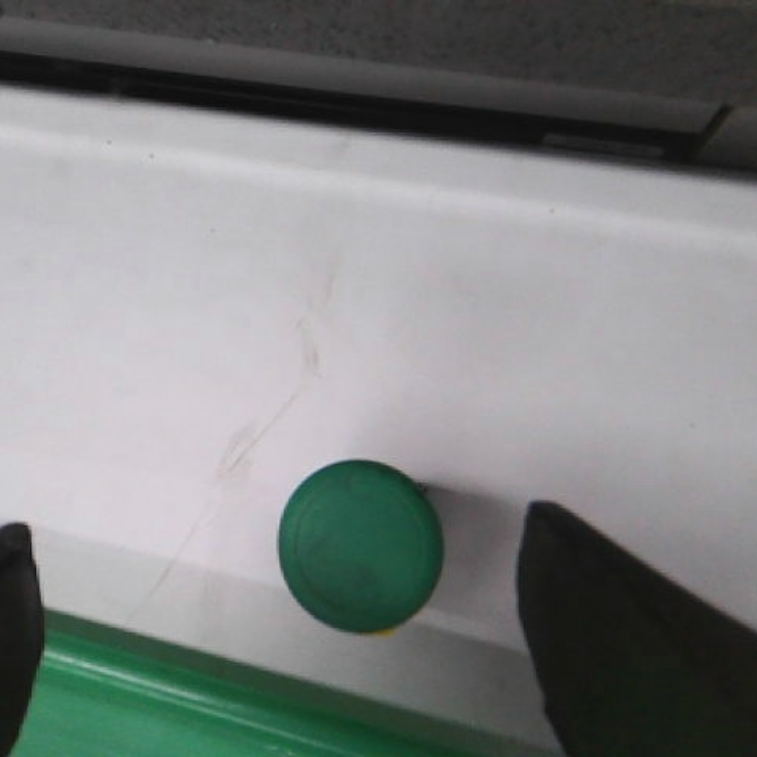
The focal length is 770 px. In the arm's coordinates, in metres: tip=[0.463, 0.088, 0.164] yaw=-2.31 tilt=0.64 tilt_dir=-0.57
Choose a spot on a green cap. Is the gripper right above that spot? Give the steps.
Green cap: pixel (363, 544)
Spot straight below the gripper: (325, 573)
Gap right in the picture: about 0.009 m
Gap up in the picture: about 0.007 m
Picture right, in the arm's axes = (cos(yaw), sin(yaw)) = (cos(-2.31), sin(-2.31)) = (-0.674, -0.739)
Picture up, in the arm's axes = (-sin(yaw), cos(yaw)) = (0.739, -0.674)
Move = gap right * picture right + gap up * picture up = 0.009 * (-0.674, -0.739) + 0.007 * (0.739, -0.674) = (-0.001, -0.011) m
New position = tip + move = (0.463, 0.088) + (-0.001, -0.011) = (0.462, 0.077) m
Length of the move = sqrt((-0.001)^2 + (-0.011)^2) = 0.011 m
Lined up (within 0.02 m)? 0.011 < 0.02, so yes
